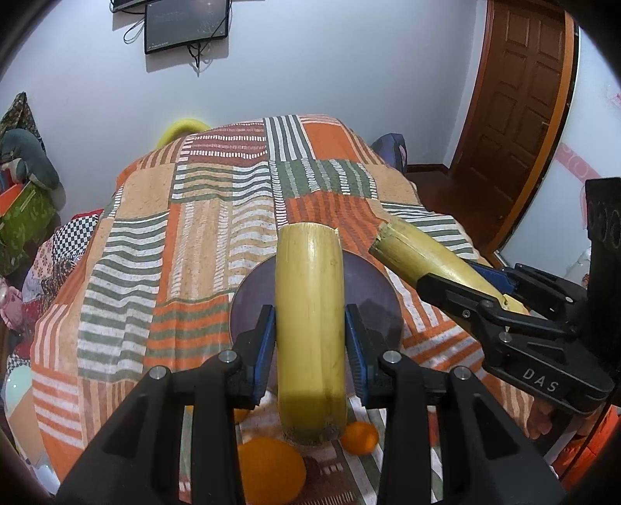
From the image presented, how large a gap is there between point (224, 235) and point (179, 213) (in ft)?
0.331

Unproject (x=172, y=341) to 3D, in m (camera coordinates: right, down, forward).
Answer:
(-0.162, 0.105, 0.228)

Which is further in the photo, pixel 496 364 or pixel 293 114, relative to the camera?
pixel 293 114

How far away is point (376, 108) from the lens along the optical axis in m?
1.334

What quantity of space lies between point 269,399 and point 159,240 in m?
0.293

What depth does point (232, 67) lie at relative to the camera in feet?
2.863

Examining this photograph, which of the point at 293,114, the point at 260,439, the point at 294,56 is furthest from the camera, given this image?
the point at 293,114

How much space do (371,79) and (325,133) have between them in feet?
3.276

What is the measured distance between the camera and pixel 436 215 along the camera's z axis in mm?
430

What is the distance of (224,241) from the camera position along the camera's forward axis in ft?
1.140

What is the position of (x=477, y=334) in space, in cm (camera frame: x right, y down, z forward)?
(8.5, 4.3, 9.5)

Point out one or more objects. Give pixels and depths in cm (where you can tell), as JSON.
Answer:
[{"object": "striped patchwork blanket", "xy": [202, 241], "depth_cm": 33.5}, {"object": "purple plate", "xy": [252, 303], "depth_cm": 26.7}, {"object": "wooden door", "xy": [516, 96]}]

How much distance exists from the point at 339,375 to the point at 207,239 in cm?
30.6

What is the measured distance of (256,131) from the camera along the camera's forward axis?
0.536 m

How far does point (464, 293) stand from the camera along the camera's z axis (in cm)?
11.3

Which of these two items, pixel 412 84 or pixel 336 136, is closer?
pixel 336 136

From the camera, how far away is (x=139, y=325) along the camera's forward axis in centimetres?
22.9

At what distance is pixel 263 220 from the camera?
36.7 centimetres
